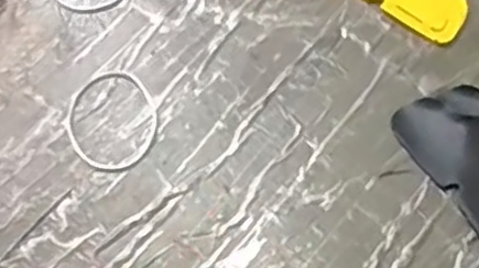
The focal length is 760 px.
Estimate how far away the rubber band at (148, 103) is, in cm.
41.0
